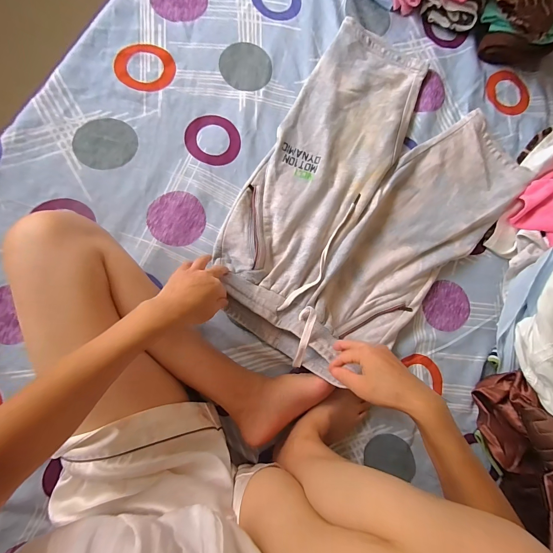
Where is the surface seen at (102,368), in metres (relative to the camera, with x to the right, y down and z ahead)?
(-0.167, 0.090, 0.289)

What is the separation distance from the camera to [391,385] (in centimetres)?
30.5

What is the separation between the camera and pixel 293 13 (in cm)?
57.1

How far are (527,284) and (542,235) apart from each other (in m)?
0.104

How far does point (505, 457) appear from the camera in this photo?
449mm

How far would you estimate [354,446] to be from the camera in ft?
1.572

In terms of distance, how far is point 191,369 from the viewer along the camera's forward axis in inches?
16.26

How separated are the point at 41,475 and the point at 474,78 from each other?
994 millimetres

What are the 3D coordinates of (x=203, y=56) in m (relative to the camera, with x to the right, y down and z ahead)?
(-0.127, -0.390, 0.546)

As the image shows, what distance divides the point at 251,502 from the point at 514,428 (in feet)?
1.467

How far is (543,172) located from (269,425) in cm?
67.4

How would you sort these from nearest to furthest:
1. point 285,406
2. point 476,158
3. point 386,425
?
point 285,406
point 386,425
point 476,158

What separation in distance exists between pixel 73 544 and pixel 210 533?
0.308 feet

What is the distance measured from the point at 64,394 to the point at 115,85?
19.87 inches

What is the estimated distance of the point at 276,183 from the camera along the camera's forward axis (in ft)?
1.696

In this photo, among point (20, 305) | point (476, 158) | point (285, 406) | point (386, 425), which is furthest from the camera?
point (476, 158)

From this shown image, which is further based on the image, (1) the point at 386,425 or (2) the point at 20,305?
(1) the point at 386,425

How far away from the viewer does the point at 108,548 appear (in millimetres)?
195

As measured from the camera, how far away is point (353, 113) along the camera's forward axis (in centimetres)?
54.9

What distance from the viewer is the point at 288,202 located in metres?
0.510

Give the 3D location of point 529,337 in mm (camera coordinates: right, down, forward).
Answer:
(418, 101, 467)

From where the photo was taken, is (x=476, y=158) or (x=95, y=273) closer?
(x=95, y=273)

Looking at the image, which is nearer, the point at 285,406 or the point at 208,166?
the point at 285,406
